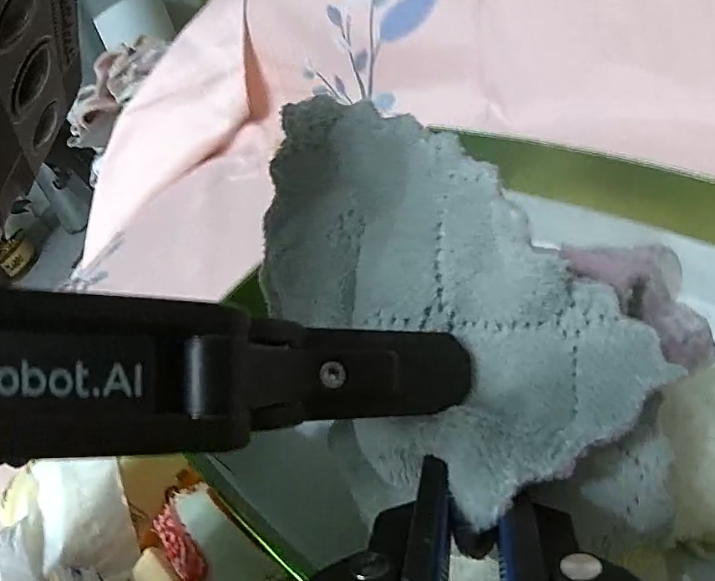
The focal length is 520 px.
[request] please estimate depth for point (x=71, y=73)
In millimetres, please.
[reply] Around 128 mm.
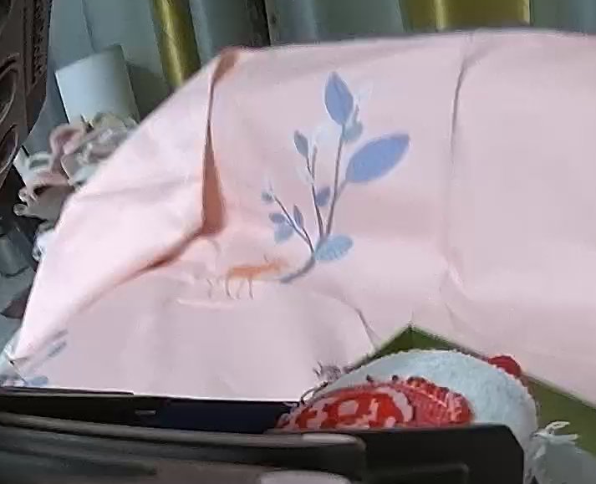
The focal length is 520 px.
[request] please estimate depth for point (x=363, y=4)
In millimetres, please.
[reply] Around 853 mm.
